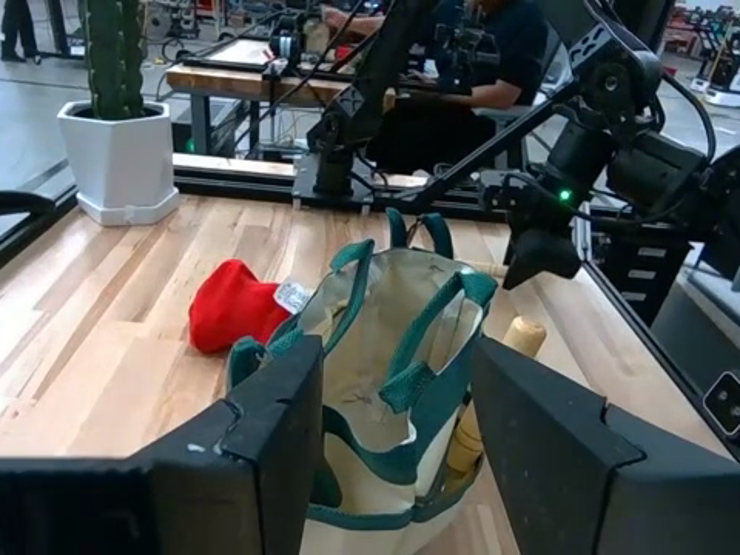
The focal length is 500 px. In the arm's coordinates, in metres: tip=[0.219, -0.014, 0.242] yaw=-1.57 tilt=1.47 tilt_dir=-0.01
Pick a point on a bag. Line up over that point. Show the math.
Bag: pixel (396, 309)
Where the gripper would land: below the picture
Error right in the picture ≈ 0.028 m
Error up in the picture ≈ 0.195 m
Picture right, in the arm's axes = (cos(yaw), sin(yaw)) = (cos(-1.57), sin(-1.57)) = (0.001, -1.000)
Picture up, in the arm's axes = (-sin(yaw), cos(yaw)) = (1.000, 0.001)
Move = error right · picture right + error up · picture up = 0.028 · (0.001, -1.000) + 0.195 · (1.000, 0.001) = (0.195, -0.028) m
Target = tip + move = (0.219, -0.014) + (0.195, -0.028) = (0.414, -0.042) m
Distance to move = √(0.195² + (-0.028)²) = 0.197 m
Already lined up (within 0.02 m)? 0.197 ≥ 0.02, so no
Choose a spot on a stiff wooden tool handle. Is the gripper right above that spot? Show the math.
Stiff wooden tool handle: pixel (526, 332)
Where the gripper would land: below the picture
Error right in the picture ≈ 0.075 m
Error up in the picture ≈ 0.107 m
Picture right, in the arm's axes = (cos(yaw), sin(yaw)) = (cos(-1.57), sin(-1.57)) = (0.001, -1.000)
Picture up, in the arm's axes = (-sin(yaw), cos(yaw)) = (1.000, 0.001)
Move = error right · picture right + error up · picture up = 0.075 · (0.001, -1.000) + 0.107 · (1.000, 0.001) = (0.107, -0.075) m
Target = tip + move = (0.219, -0.014) + (0.107, -0.075) = (0.326, -0.089) m
Distance to move = √(0.107² + (-0.075)²) = 0.131 m
Lined up (within 0.02 m)? 0.131 ≥ 0.02, so no
